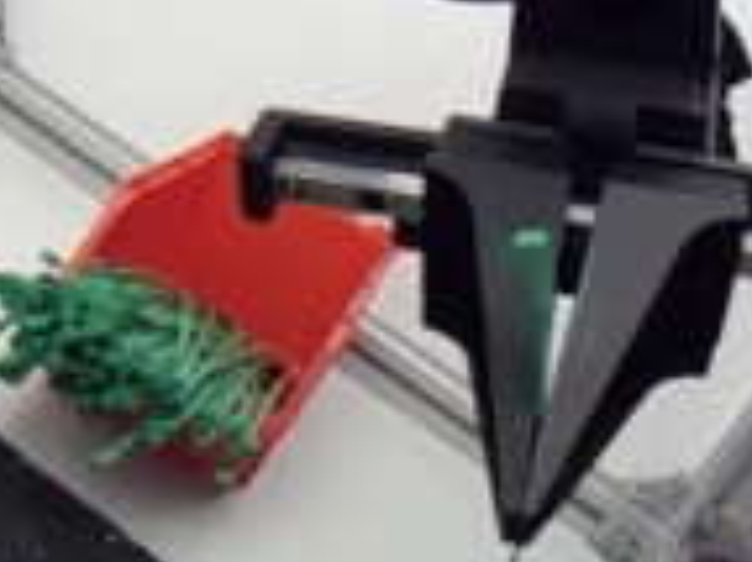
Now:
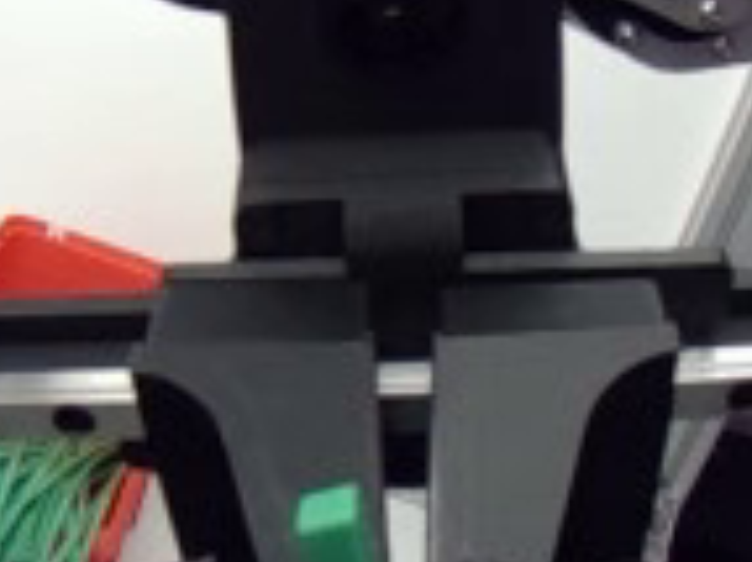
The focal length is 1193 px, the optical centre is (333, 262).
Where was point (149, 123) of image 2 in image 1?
[364, 86]
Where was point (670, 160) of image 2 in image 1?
out of view
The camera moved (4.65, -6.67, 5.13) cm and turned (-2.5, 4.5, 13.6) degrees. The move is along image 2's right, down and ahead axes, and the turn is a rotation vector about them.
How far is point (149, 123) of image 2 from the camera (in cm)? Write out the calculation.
In image 1: (364, 86)
Lens distortion: small
Corrected for the turn = (364, 86) rotated by (2.5, -4.5, -13.6) degrees = (222, 41)
Parallax in y = 41 - 123 = -82 px
Pixels from centre = 41 - 262 = -221 px
Depth = (focal length * move down - pixels from centre * move ahead) / parallax = (1193 * (-6.67) - (-221) * 5.13) / (-82) = (-7957.31 - (-1133.73)) / (-82) = -6823.58 / (-82) = 83.2 cm
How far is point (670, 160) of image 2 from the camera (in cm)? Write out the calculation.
In image 1: out of view, so can't triangulate
Depth ≈ 78.1 cm
